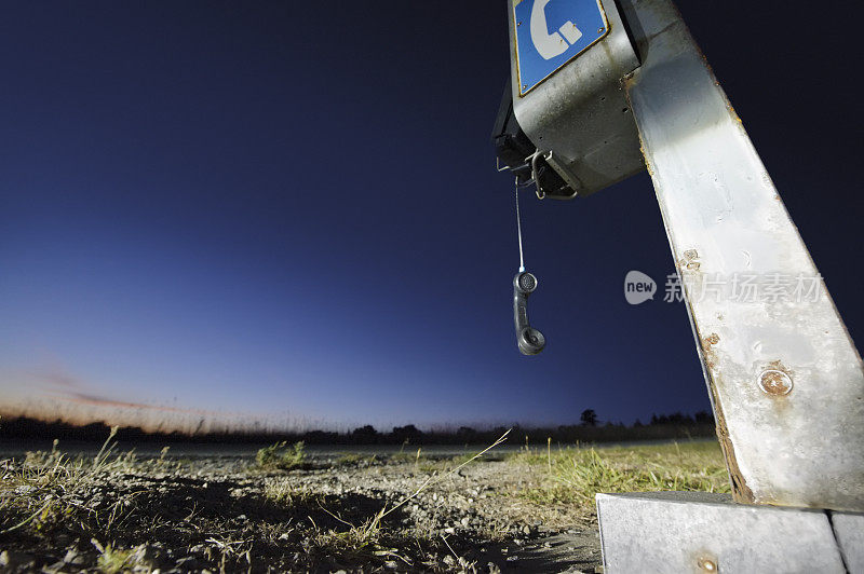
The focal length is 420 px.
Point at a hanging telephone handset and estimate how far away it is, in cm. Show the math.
Position in the image: (521, 315)
Edge pixels: (520, 271), (530, 354)
Apparent span = sqrt((530 - 520)^2 + (354 - 271)^2) = 84 px
True span: about 20.5 cm
Distance = focal length * true span / apparent span = 420 * 20.5 / 84 = 102.5 cm
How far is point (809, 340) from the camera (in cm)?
54.1
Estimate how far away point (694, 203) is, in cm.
65.4
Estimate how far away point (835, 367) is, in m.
0.522
